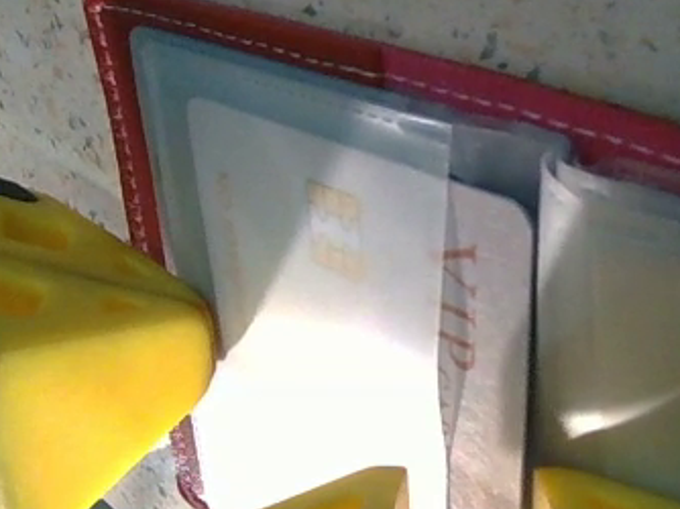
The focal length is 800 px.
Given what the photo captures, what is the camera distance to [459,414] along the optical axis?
3.68 inches

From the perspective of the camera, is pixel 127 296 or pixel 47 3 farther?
pixel 47 3

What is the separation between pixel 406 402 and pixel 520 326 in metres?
0.024

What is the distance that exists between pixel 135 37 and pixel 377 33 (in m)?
0.044

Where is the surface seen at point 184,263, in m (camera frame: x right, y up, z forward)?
(-0.023, -0.001, 0.127)

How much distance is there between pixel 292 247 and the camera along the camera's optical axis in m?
0.104

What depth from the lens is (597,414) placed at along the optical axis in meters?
0.079

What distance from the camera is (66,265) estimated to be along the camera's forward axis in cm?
11.9

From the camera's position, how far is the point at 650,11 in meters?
0.062

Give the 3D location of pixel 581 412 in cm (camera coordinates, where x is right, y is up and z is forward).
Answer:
(2.5, -1.6, 8.0)

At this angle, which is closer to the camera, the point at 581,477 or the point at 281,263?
the point at 581,477

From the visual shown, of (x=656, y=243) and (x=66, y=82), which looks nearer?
(x=656, y=243)

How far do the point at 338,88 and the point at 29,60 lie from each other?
0.298 feet

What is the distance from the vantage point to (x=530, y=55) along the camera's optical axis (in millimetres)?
73

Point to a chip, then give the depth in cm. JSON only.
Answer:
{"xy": [324, 255], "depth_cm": 10.0}

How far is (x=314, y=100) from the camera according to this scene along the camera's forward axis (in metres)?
0.091

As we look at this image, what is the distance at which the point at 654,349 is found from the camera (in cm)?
7.1

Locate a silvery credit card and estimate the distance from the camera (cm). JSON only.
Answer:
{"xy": [487, 326], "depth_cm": 8.4}

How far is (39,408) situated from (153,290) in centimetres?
2.5
